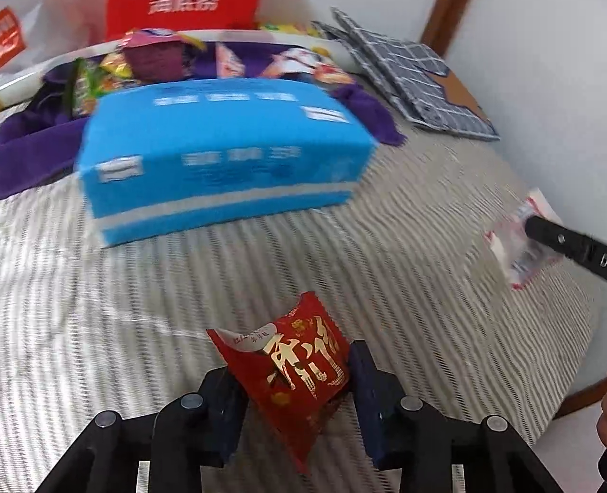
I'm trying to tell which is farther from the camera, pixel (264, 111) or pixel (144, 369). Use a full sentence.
In this photo, of pixel (264, 111) and pixel (144, 369), the more distant one is pixel (264, 111).
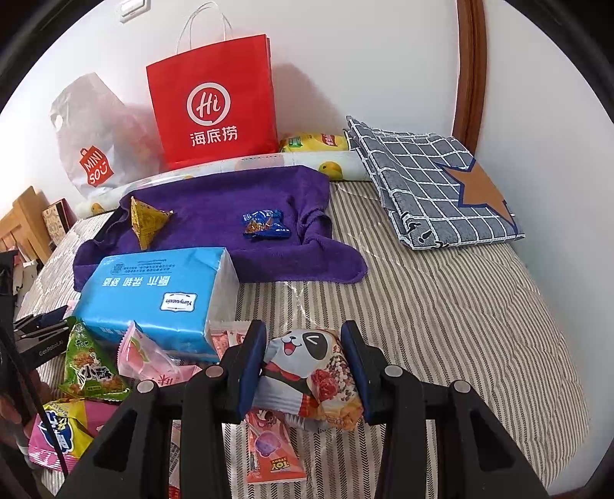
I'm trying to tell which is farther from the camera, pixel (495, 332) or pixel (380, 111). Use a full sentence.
In this photo, of pixel (495, 332) and pixel (380, 111), the more distant one is pixel (380, 111).
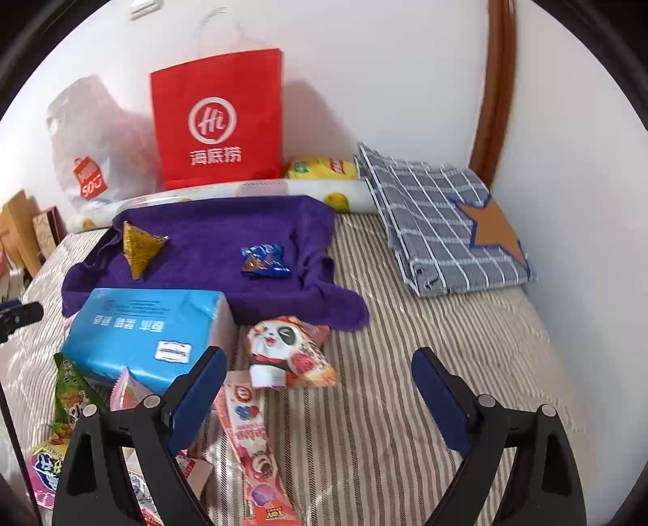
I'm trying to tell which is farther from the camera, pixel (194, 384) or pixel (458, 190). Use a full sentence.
In this photo, of pixel (194, 384) and pixel (458, 190), the more distant one is pixel (458, 190).
